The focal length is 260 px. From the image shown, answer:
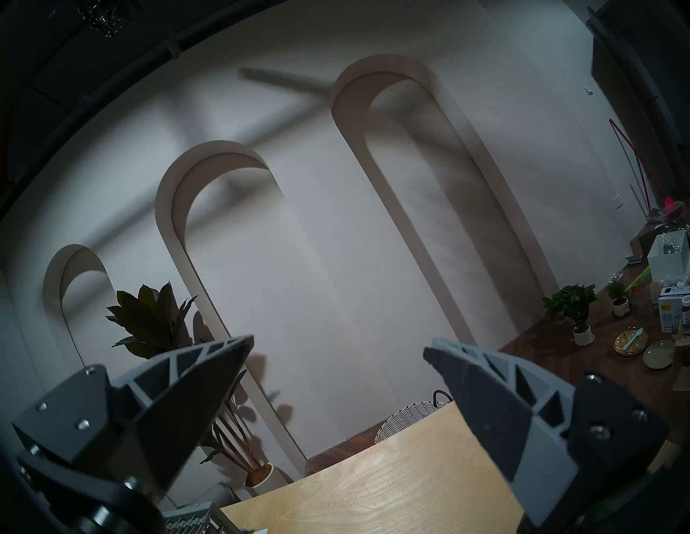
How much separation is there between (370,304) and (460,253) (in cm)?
74.0

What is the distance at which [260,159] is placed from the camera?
1.61 m

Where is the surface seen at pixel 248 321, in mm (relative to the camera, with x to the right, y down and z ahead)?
(-625, 362, 1735)

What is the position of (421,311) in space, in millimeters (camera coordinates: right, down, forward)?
(483, 268, 1574)

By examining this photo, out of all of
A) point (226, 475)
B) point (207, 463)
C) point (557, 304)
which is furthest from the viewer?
point (207, 463)

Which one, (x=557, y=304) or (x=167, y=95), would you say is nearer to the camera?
(x=557, y=304)

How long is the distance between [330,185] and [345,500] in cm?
149.4

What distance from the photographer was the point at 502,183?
1.63 m

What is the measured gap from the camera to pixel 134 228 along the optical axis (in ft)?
5.05

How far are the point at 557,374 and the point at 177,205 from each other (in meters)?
2.56

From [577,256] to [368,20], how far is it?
2224 millimetres

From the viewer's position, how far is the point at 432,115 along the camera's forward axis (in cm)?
179.0

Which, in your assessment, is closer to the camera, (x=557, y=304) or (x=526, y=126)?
(x=557, y=304)

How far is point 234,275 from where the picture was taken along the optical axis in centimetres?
173.9

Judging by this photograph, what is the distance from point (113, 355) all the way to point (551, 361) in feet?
9.60

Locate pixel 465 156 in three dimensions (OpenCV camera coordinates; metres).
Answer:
(0.881, -0.794, 1.782)

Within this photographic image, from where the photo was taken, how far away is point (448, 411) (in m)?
0.43

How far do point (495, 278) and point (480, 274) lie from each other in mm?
111

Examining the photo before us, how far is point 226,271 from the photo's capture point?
173.9cm

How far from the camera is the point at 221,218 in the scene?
1745 millimetres

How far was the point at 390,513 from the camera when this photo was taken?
11.51 inches

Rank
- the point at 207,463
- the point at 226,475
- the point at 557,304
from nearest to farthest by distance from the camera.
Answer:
the point at 557,304 < the point at 226,475 < the point at 207,463
